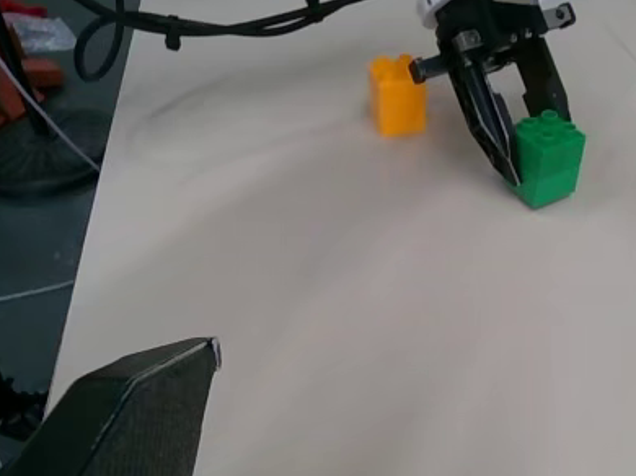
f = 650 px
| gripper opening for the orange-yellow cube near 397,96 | 3.4 centimeters |
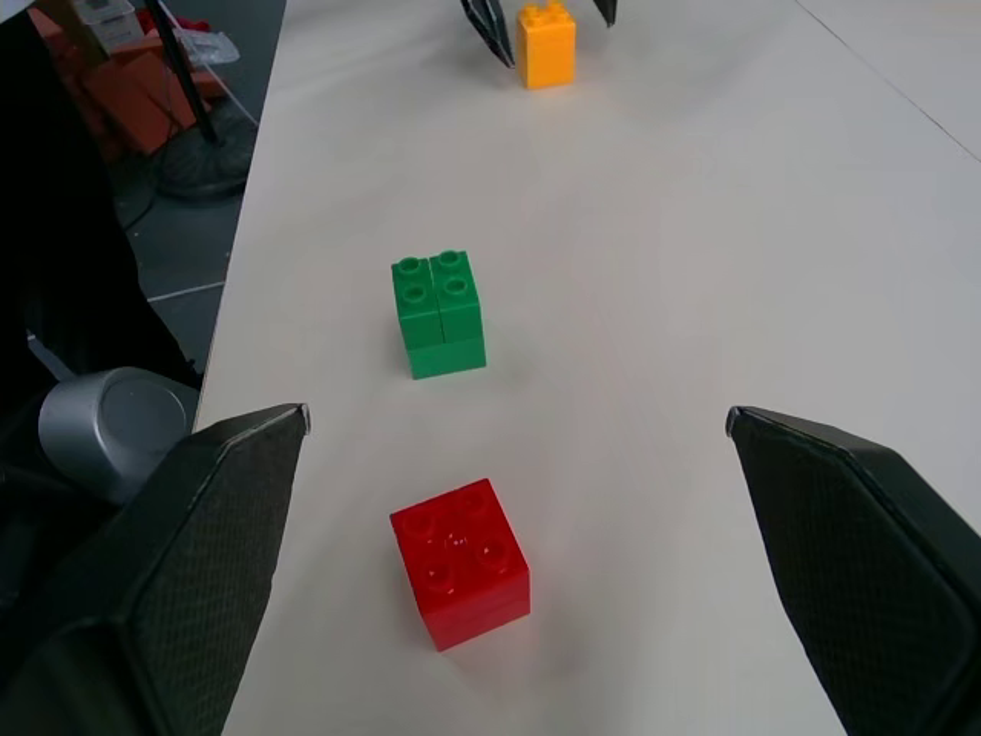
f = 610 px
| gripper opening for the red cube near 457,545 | 2.9 centimeters |
